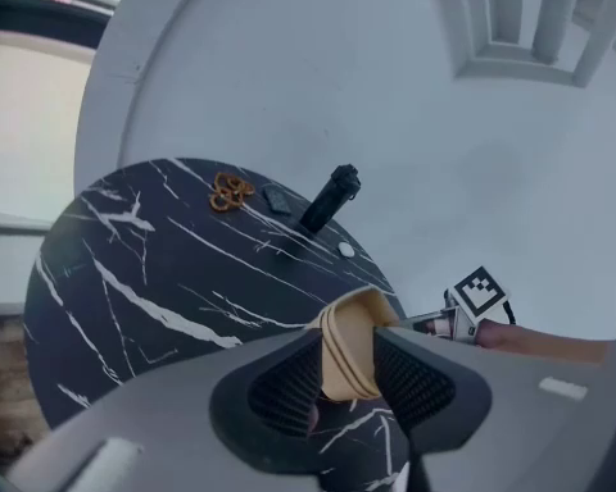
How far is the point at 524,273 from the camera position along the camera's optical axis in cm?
44.4

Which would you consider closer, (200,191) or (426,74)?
(200,191)

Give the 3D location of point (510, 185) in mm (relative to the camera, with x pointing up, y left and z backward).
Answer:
(232, -770, -476)

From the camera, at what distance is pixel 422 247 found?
752mm

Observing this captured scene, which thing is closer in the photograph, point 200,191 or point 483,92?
point 200,191

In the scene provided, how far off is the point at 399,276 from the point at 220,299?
0.78 m

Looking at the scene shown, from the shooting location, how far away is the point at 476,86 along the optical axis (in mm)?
513

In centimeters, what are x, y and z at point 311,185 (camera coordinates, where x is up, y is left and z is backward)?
(25.9, -0.9, -80.3)

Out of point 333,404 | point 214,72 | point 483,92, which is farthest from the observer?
point 483,92

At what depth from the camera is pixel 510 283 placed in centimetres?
48.4

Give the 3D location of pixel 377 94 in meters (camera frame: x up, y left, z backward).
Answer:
(0.554, -0.231, -0.550)

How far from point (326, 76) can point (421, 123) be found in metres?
0.58

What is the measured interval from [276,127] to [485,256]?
0.89 meters

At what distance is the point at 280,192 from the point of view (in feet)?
2.06

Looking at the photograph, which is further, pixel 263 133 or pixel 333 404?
pixel 263 133

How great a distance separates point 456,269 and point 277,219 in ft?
2.34

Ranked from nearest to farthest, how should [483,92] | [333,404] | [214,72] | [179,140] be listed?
[333,404] → [214,72] → [179,140] → [483,92]

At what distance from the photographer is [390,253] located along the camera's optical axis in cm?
86.1

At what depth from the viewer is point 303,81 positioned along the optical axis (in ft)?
1.44

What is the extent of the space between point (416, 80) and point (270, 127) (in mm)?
621

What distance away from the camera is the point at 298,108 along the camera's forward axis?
503mm

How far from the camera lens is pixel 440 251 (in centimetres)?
69.4

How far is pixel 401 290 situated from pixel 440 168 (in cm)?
59.5
